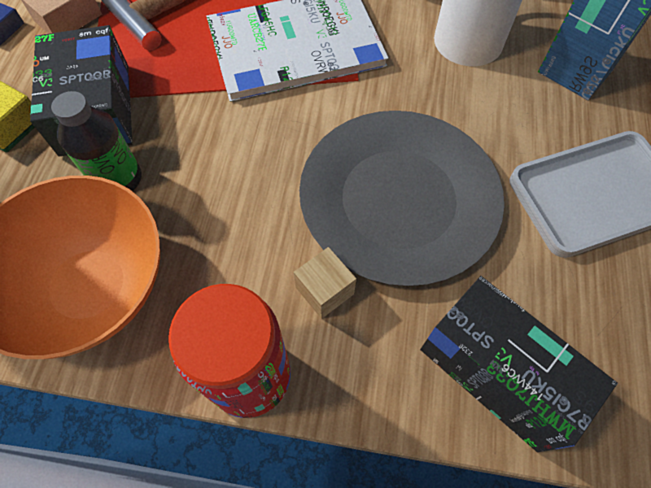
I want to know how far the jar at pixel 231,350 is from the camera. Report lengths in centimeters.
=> 33.5
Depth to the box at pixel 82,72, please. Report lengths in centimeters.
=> 54.5
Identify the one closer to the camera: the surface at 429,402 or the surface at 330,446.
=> surface at 429,402
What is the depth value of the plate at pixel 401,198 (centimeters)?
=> 54.8
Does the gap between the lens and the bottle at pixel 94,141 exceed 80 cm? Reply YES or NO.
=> NO
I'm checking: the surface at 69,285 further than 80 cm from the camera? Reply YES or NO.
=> NO
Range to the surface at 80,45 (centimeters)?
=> 56.2
